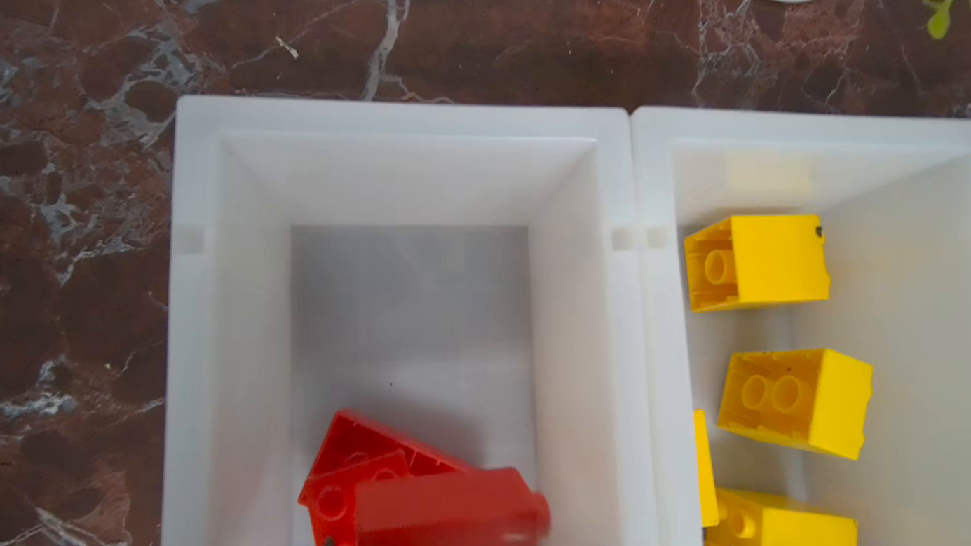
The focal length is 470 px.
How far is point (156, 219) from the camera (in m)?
0.192
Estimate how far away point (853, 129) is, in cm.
14.1
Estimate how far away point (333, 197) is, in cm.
16.5
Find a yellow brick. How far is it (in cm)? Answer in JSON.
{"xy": [794, 395], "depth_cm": 17.1}
